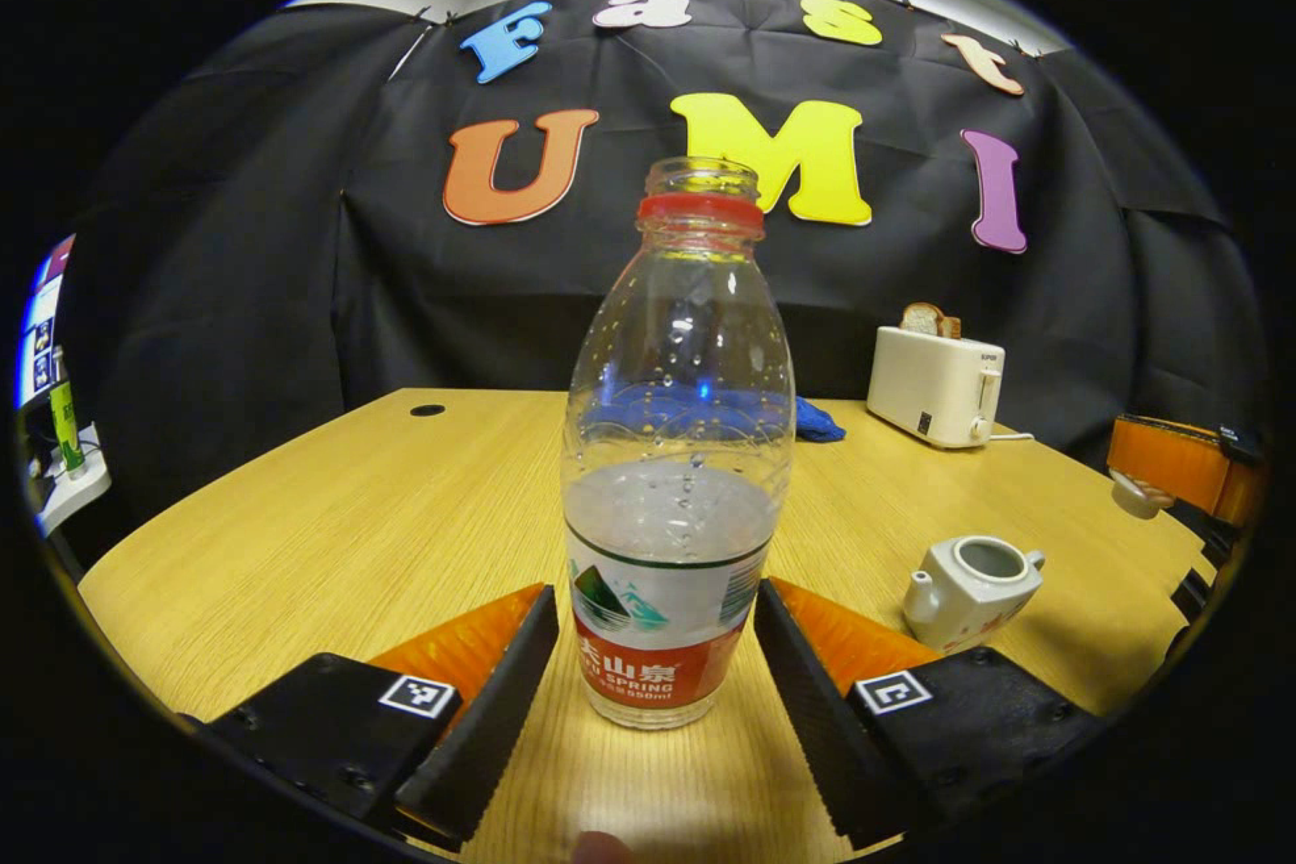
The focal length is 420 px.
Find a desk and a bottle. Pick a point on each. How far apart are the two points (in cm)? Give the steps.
Desk: pixel (324, 518), depth: about 24.1 cm
Bottle: pixel (677, 464), depth: about 9.1 cm
Gap in the image plane: about 28.0 cm
Depth gap = 24.1 - 9.1 = 15.0 cm
Total distance = sqrt(gap in the image plane^2 + depth gap^2) = sqrt(28.0^2 + 15.0^2) = 31.8 cm
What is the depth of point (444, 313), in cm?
61.5
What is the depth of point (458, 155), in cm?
53.1
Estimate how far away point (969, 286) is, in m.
0.554
